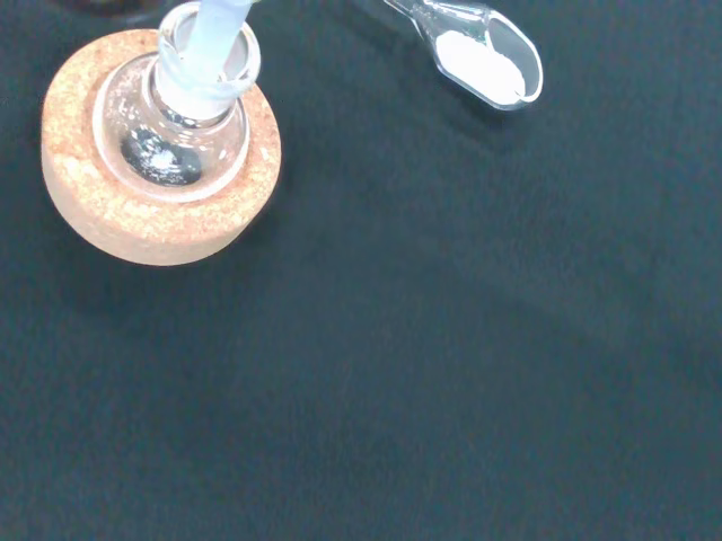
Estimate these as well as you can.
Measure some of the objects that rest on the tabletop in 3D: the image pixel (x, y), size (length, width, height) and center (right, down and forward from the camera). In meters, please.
1. cork ring stand: [119, 220], [0.075, 0.071, 0.032], [-0.072, -0.038, 0.245] m

